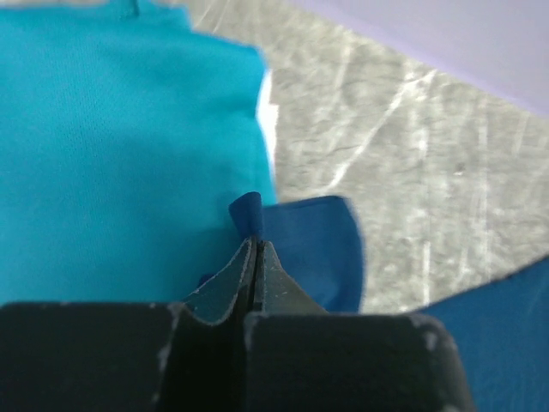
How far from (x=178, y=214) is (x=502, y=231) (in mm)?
385

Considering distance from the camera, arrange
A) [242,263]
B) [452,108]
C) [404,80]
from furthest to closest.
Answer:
1. [452,108]
2. [404,80]
3. [242,263]

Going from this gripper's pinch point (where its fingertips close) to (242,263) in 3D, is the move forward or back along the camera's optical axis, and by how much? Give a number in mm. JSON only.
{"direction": "back", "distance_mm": 37}

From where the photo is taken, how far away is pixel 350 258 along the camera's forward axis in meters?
0.266

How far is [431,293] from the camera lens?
331 mm

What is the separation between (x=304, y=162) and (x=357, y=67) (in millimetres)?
96

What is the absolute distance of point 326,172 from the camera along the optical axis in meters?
0.264

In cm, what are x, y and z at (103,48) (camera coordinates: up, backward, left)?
(7.1, -14.7, 7.5)

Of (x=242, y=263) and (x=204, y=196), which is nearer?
(x=242, y=263)

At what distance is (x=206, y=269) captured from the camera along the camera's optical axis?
180mm

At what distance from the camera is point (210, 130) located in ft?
0.577

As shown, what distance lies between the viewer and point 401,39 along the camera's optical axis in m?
0.290

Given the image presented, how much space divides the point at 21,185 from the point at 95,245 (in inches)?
1.45

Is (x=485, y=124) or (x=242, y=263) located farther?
(x=485, y=124)

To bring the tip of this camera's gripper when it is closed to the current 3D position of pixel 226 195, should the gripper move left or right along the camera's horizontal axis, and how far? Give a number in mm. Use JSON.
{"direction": "left", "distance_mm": 20}

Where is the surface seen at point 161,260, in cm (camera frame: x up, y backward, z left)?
(-2.6, -16.5, 5.5)

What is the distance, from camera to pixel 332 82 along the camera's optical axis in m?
0.263

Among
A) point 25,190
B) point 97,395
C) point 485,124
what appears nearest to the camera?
point 97,395

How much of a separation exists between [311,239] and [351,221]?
42 mm

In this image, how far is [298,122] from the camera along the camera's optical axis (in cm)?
24.9

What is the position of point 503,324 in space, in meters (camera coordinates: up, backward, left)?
(-0.138, -0.392, -0.272)

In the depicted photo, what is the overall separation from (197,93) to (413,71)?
0.228 m

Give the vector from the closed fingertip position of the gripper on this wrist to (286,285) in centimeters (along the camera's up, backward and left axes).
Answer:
(-0.4, 5.6, -0.9)

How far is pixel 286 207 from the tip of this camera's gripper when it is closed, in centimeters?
9.6

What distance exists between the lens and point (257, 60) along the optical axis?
17.4 cm

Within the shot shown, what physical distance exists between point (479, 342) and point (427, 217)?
0.170 metres

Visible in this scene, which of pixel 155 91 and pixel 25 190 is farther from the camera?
pixel 155 91
